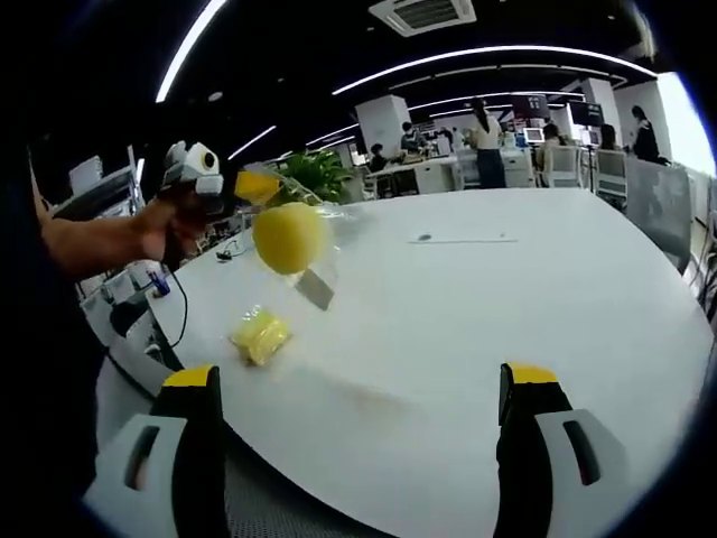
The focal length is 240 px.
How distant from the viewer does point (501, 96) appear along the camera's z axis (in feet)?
13.987

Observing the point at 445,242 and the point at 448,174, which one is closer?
the point at 445,242

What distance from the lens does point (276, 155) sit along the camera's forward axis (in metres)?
5.453

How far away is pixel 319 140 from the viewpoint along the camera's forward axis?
561.8 cm

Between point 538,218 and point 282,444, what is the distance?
0.783 meters

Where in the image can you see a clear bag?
(305, 252)

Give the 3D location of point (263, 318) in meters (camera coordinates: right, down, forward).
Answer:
(-0.170, 0.095, 0.385)

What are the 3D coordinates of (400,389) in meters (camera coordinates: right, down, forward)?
(0.047, 0.145, 0.244)

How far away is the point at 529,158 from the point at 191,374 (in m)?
3.530

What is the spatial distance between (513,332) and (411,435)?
18.8 cm

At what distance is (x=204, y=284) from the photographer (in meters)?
0.822

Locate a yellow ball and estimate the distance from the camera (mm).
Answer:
(287, 238), 228 mm

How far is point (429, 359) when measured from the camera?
27.3 cm

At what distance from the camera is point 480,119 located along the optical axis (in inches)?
80.33

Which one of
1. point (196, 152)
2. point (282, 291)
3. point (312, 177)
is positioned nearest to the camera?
point (196, 152)

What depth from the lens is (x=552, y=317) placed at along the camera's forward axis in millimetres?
248

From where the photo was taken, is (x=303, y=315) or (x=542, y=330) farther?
(x=303, y=315)

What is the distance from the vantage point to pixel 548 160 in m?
1.774

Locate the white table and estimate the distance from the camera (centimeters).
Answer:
(493, 303), 32.3 centimeters

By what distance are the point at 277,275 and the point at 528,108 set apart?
11.145 ft
